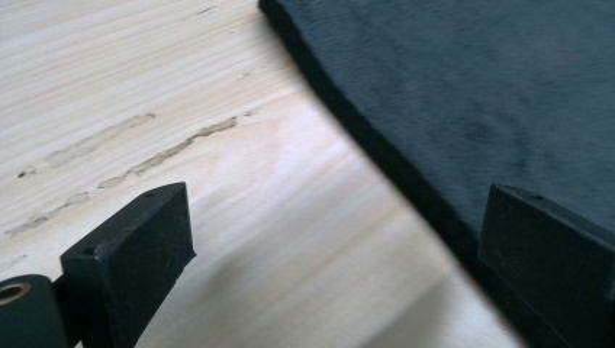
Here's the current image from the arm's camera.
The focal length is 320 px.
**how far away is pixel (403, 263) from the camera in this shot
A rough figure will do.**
Roughly 4in from the viewpoint.

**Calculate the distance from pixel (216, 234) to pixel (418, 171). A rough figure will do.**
Somewhere around 3in.

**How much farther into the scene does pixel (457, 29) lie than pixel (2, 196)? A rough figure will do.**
2in more distance.

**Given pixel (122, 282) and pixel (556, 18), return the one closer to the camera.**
The nearer one is pixel (122, 282).

